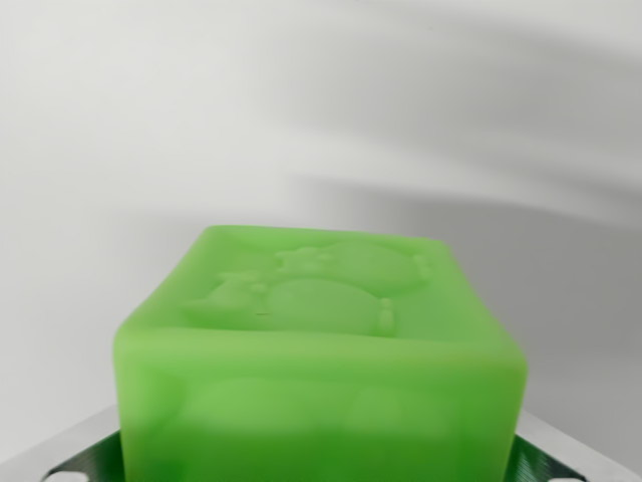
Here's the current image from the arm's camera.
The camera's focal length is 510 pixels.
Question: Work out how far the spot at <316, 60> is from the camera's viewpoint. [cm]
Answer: approx. 17.8 cm

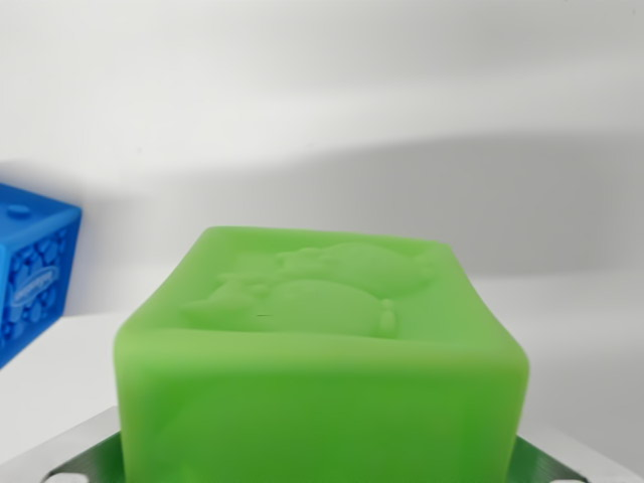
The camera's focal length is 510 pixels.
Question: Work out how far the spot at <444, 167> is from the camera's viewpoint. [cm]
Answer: approx. 20.9 cm

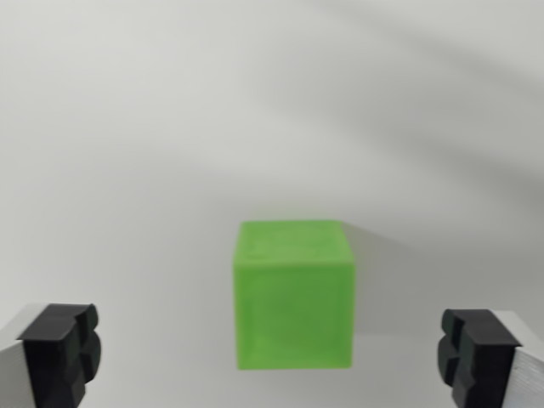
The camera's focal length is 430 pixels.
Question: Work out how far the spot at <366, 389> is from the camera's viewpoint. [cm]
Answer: approx. 25.9 cm

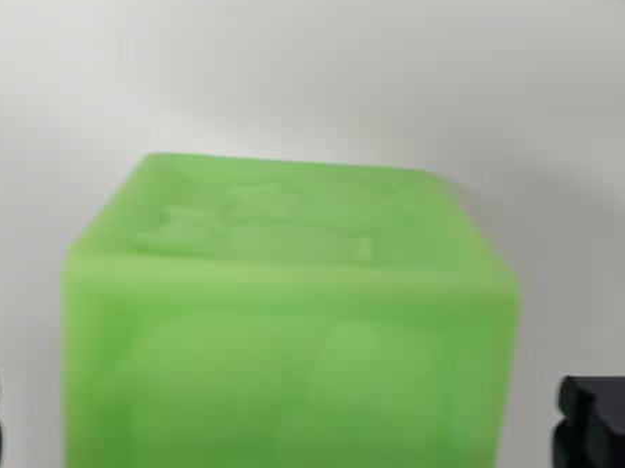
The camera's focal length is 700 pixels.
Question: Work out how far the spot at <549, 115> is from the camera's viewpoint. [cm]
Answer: approx. 12.5 cm

